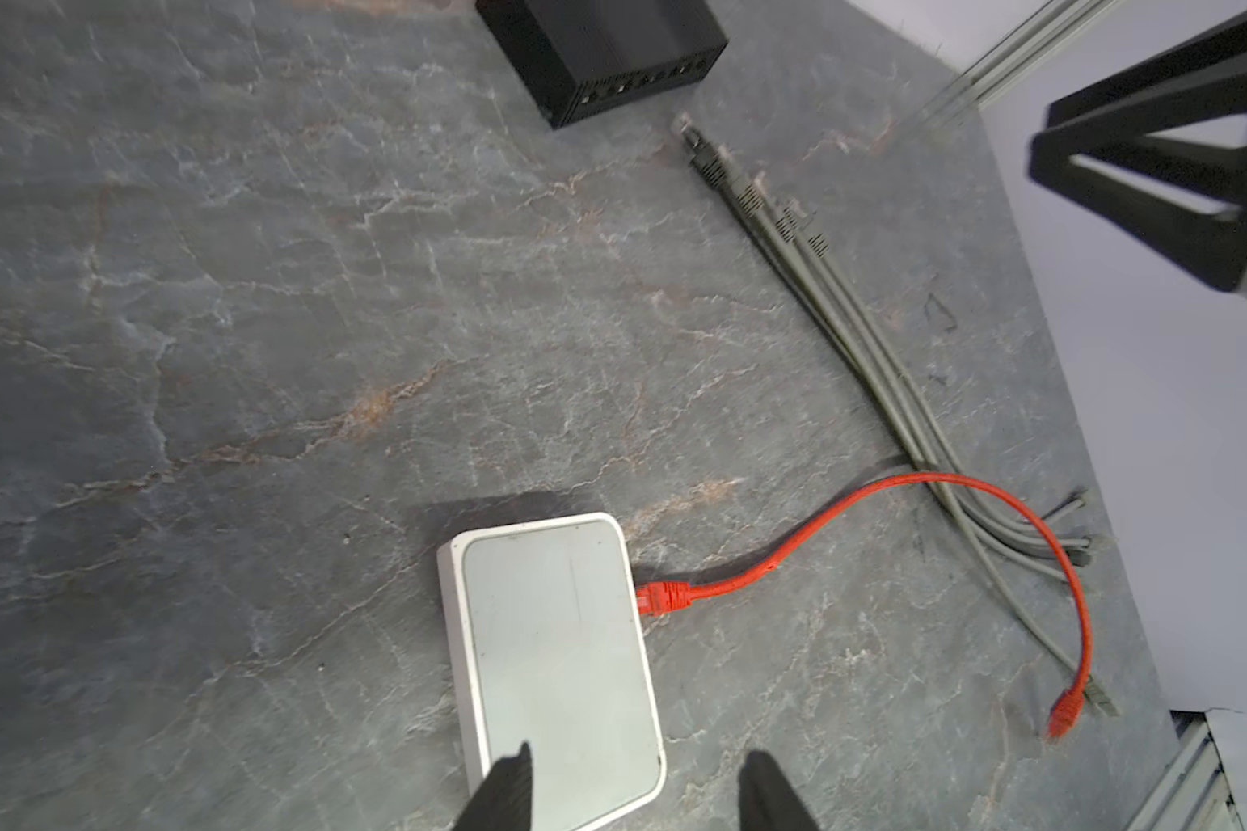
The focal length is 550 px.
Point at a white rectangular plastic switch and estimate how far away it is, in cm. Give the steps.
Pixel: (553, 685)
Endpoints: (457, 703), (648, 669)
Size in the image = sqrt((648 - 457)**2 + (703 - 669)**2) = 194 px
Real size ~ 7.2 cm
Distance = focal length * real size / size in the image = 550 * 7.2 / 194 = 20.4 cm
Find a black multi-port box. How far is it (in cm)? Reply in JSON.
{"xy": [591, 52], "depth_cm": 26.9}
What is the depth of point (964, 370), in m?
0.461
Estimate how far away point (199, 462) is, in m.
0.174
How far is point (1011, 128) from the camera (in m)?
0.645
